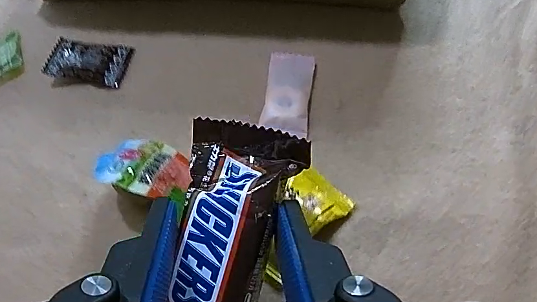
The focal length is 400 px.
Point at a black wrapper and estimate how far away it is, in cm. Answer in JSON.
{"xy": [88, 63], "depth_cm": 21.6}
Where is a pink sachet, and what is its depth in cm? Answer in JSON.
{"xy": [288, 92], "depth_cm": 18.2}
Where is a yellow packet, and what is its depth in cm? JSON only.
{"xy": [319, 202], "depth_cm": 14.2}
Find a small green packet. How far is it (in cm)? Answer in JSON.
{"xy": [7, 53], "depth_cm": 24.9}
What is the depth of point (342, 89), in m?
0.18
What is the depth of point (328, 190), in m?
0.15
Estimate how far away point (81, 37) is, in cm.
24.3
